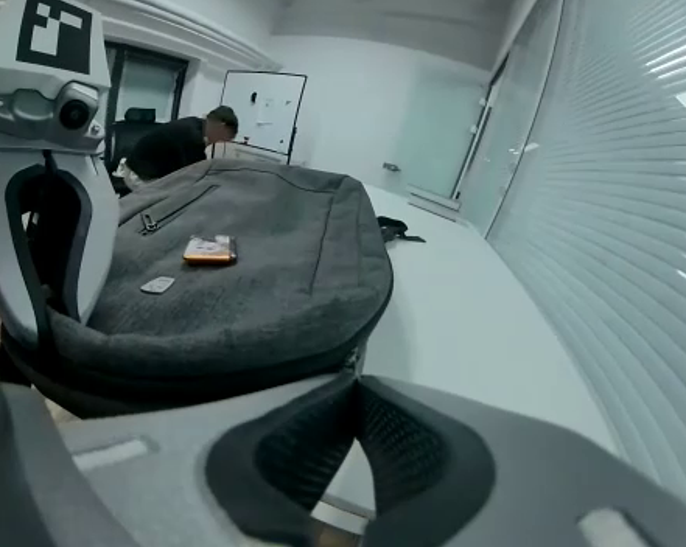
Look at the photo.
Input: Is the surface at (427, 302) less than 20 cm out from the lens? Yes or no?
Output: No.
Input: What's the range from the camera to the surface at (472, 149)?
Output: 224.2 cm.
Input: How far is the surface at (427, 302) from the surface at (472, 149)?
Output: 279.0 cm.
